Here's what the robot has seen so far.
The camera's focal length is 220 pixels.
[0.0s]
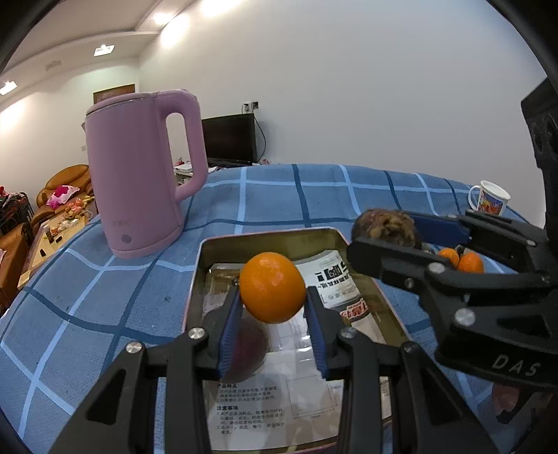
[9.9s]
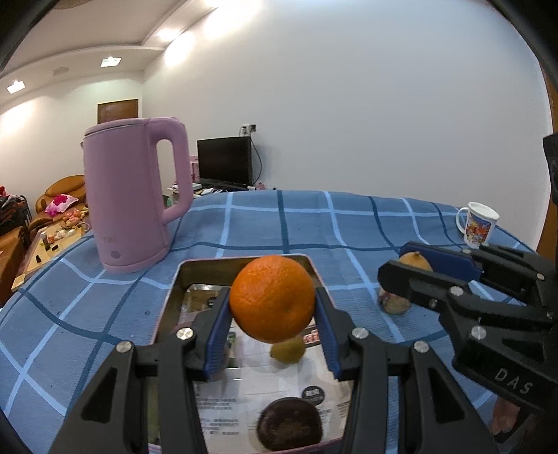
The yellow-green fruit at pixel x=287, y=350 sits 15.9 centimeters from the camera.
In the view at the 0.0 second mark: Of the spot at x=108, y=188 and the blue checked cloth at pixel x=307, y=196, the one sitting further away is the blue checked cloth at pixel x=307, y=196.
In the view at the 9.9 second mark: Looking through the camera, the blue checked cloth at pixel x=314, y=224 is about 40.7 centimeters away.
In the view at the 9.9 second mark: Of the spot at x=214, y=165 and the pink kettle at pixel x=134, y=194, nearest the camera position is the pink kettle at pixel x=134, y=194.
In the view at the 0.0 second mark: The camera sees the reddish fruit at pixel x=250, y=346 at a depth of 12.9 centimeters.
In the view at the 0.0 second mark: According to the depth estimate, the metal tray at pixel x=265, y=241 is 23.5 centimeters from the camera.
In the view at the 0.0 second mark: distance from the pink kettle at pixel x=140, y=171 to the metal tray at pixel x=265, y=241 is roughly 19.1 centimeters
